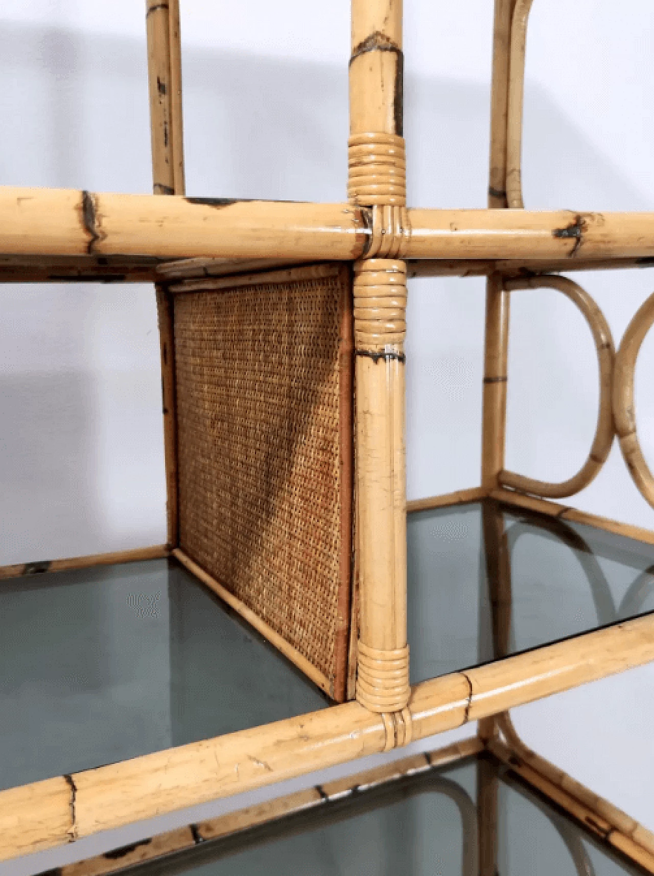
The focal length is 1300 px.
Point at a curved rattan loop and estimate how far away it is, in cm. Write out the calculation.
Pixel: (605, 392)
Opposite edges: (571, 494), (580, 287)
Size in the image = sqrt((580 - 571)^2 + (494 - 287)^2) = 207 px
Real size ≈ 29.0 cm
Distance = focal length * real size / size in the image = 1300 * 29.0 / 207 = 182.1 cm
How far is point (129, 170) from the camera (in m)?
2.13
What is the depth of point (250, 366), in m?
1.49
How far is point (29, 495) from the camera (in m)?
2.16
